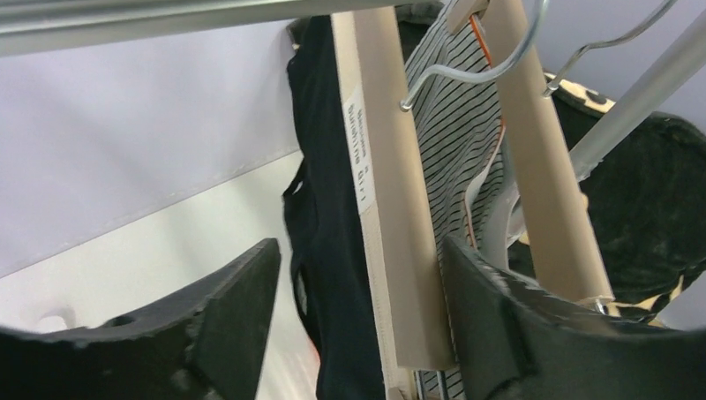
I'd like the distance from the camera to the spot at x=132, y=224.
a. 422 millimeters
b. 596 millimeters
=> b
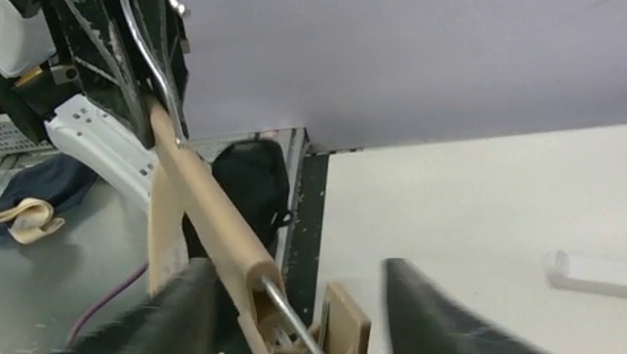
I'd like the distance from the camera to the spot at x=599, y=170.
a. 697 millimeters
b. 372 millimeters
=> a
